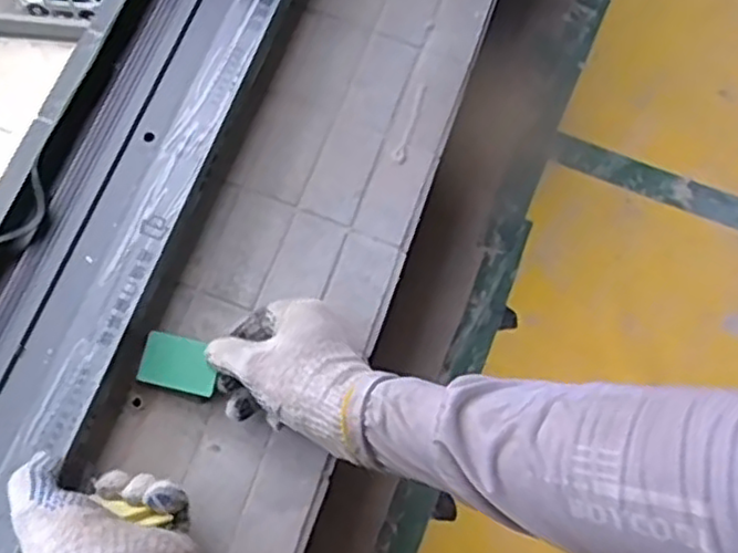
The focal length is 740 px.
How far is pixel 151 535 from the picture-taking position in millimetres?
430

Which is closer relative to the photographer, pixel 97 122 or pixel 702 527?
pixel 702 527

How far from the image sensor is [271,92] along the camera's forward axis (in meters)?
0.667

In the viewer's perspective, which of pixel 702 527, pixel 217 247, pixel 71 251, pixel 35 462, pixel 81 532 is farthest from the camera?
pixel 217 247

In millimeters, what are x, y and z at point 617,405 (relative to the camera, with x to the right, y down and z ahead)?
(130, 67, 395)

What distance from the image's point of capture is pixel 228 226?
62.1cm

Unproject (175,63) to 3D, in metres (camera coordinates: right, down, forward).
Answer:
(-0.163, -0.179, 0.613)

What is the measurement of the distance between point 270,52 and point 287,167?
114mm

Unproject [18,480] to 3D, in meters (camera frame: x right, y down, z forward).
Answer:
(-0.218, 0.127, 0.448)

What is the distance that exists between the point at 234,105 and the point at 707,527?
0.455 meters

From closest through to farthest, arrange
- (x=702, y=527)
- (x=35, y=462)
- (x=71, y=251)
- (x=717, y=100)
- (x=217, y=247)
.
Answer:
(x=702, y=527)
(x=35, y=462)
(x=71, y=251)
(x=217, y=247)
(x=717, y=100)

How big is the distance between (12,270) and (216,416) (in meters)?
0.190

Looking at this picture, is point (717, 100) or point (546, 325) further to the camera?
point (717, 100)

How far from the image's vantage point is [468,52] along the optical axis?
0.703m

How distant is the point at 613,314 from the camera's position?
78.5 centimetres

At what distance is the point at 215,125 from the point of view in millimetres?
597

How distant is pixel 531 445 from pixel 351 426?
115mm

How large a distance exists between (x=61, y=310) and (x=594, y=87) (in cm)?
64.0

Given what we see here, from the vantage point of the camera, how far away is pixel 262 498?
1.847ft

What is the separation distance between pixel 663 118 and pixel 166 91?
57.9 cm

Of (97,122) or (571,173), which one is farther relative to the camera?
(571,173)

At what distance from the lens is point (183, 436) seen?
57.0 centimetres

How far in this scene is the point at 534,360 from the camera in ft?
2.485
